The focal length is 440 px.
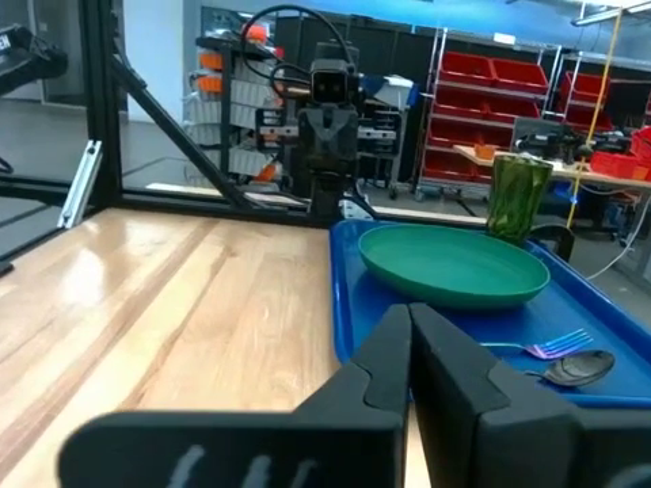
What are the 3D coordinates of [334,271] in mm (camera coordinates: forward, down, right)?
(529, 33, 12)

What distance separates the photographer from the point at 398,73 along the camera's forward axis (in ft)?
12.653

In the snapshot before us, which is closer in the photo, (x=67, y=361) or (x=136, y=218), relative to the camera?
(x=67, y=361)

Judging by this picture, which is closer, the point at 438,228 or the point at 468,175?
the point at 438,228

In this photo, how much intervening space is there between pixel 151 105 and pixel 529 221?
0.613 meters

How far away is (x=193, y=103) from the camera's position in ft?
8.703

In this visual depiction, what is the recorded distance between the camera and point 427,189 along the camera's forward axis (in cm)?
381.3

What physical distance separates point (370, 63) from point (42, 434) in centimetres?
395.3

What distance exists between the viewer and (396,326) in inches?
3.48

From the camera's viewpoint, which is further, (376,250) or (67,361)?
(376,250)

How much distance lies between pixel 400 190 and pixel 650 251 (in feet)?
6.494

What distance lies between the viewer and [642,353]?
17.05 inches

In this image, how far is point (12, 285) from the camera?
1.563 ft

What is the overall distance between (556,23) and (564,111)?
103.9 cm

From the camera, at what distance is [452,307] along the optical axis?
474 millimetres

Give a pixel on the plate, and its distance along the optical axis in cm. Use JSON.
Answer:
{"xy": [456, 265], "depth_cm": 61.1}

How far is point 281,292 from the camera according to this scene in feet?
1.692

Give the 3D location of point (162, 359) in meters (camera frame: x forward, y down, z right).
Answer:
(0.381, 0.098, -0.136)
